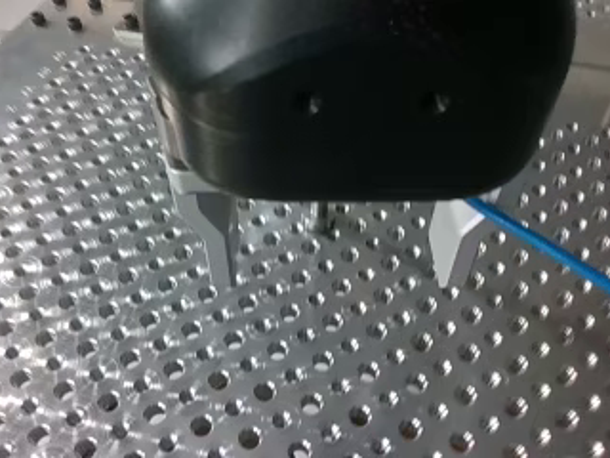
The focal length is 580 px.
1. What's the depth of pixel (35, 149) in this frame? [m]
0.336
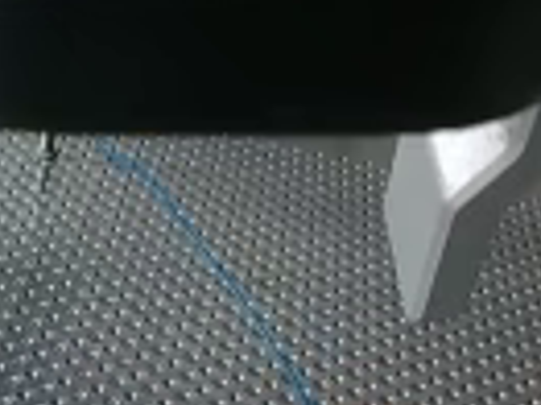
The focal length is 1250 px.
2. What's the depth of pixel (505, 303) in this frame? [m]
0.896
